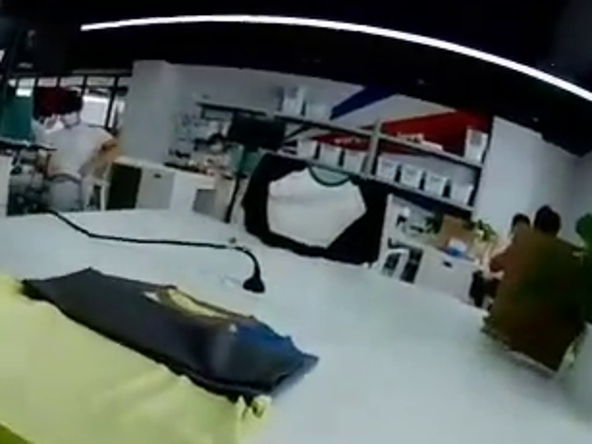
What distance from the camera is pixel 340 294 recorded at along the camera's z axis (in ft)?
2.621

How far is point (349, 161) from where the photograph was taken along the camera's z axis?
5346 mm

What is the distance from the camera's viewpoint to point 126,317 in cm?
40.2

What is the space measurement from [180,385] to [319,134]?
17.621 feet

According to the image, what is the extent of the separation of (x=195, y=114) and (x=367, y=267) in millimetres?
5243

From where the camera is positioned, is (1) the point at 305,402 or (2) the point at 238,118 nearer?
(1) the point at 305,402

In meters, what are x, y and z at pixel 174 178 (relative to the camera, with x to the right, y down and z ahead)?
(-1.088, -0.410, 3.581)

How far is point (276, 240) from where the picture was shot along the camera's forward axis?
118.6 centimetres

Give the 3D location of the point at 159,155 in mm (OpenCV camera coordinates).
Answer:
(-2059, -1064, 5971)

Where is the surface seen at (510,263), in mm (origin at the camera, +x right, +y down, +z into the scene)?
(493, 74, 834)

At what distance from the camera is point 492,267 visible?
276.8 cm

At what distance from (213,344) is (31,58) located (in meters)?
2.119

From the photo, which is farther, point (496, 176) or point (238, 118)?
point (496, 176)

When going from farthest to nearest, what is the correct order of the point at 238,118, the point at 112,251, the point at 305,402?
the point at 238,118
the point at 112,251
the point at 305,402

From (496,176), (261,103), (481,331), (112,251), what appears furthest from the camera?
(261,103)

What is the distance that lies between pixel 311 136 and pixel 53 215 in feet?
16.087

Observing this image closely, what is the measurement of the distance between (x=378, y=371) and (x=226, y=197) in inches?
161.76

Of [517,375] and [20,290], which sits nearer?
[20,290]

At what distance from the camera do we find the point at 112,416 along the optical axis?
23.8cm

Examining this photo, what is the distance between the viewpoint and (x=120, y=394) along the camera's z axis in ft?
0.881

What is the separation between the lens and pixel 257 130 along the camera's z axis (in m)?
4.132

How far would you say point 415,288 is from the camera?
109.8 cm

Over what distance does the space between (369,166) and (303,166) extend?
4.006 meters
